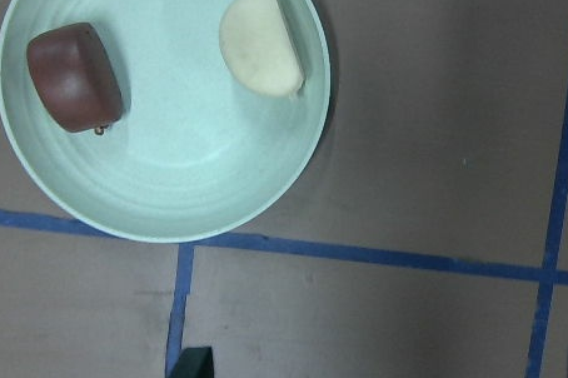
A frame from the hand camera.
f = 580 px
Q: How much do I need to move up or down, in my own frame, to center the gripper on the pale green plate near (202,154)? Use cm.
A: up by 3.2 cm
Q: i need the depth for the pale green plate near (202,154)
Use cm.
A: 37.3 cm
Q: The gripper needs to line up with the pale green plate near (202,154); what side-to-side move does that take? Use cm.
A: left by 10.3 cm
